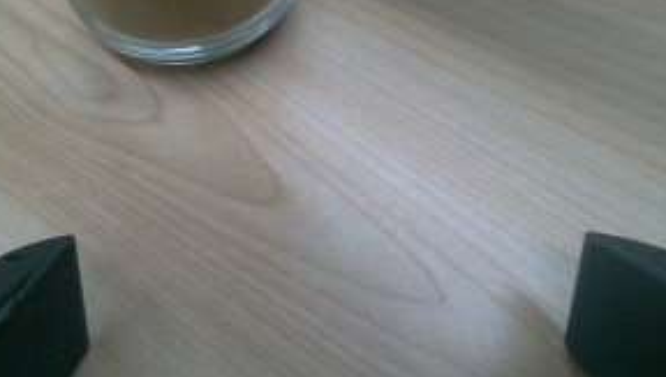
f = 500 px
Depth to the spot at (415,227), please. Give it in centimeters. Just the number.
13.5
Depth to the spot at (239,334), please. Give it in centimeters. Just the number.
11.6
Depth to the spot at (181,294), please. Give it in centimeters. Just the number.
11.9
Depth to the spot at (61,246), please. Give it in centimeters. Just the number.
7.7
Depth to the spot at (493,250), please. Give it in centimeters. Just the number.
13.4
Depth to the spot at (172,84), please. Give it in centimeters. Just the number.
15.1
